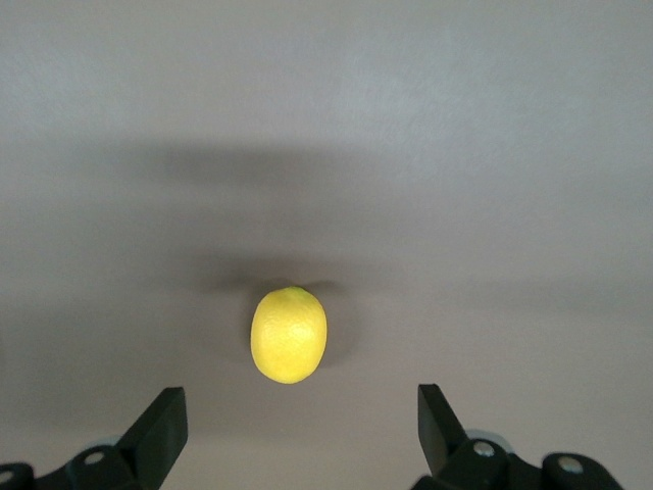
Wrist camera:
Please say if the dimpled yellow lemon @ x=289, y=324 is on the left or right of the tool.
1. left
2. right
1. left
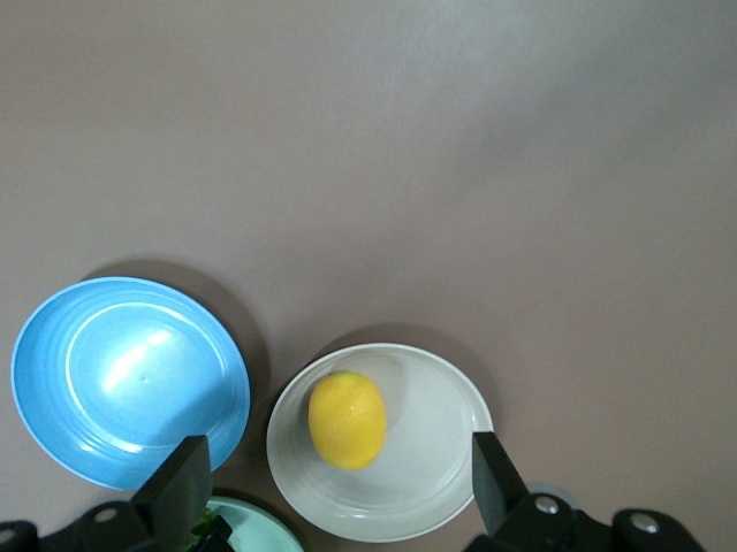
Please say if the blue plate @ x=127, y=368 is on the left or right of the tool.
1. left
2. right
1. left
